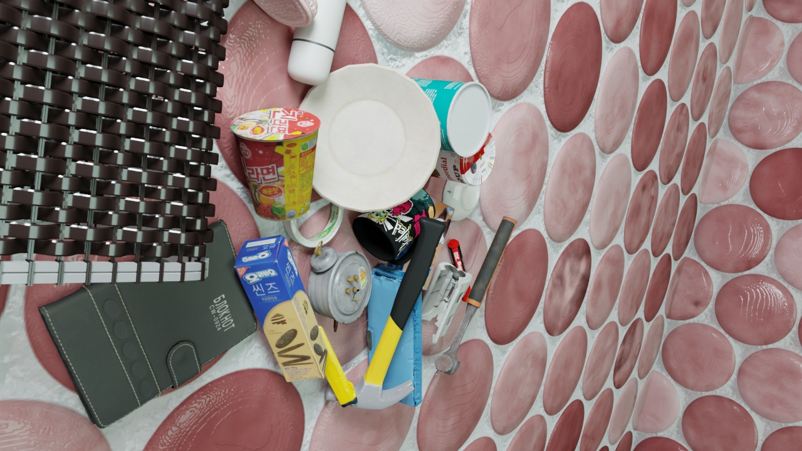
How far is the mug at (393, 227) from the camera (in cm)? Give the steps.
Opposite edges: (356, 238), (434, 205)
Physical size across the line of sight ≈ 12.8 cm
Size in the image = √((434 − 356)² + (238 − 205)²) = 85 px
Focal length ≈ 570 px
Distance = focal length × physical size ÷ size in the image = 570 × 12.8 ÷ 85 = 85.8 cm
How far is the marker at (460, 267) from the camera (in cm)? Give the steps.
Opposite edges: (451, 238), (467, 298)
Physical size across the line of sight ≈ 11.6 cm
Size in the image = √((467 − 451)² + (298 − 238)²) = 62 px
Distance = focal length × physical size ÷ size in the image = 570 × 11.6 ÷ 62 = 106.6 cm
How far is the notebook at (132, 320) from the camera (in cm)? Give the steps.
Opposite edges: (66, 369), (241, 285)
Physical size across the line of sight ≈ 21.7 cm
Size in the image = √((241 − 66)² + (369 − 285)²) = 194 px
Distance = focal length × physical size ÷ size in the image = 570 × 21.7 ÷ 194 = 63.8 cm
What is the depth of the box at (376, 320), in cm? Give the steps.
Opposite edges: (400, 265), (400, 401)
Physical size across the line of sight ≈ 21.7 cm
Size in the image = 401 − 265 = 136 px
Distance = focal length × physical size ÷ size in the image = 570 × 21.7 ÷ 136 = 90.9 cm
